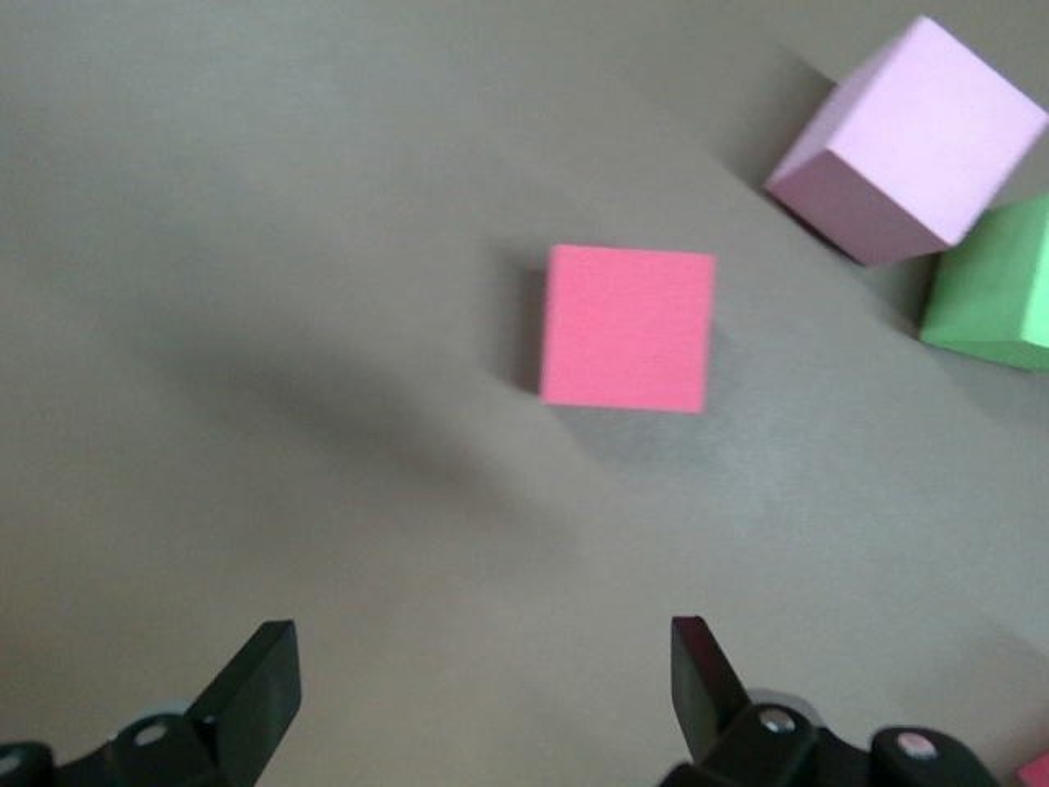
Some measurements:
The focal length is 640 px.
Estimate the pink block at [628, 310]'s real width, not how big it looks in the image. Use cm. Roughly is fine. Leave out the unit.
6

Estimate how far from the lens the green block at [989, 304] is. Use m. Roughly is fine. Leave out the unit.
0.26

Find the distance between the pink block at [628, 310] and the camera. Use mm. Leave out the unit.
237

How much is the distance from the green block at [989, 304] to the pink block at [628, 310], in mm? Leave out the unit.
155

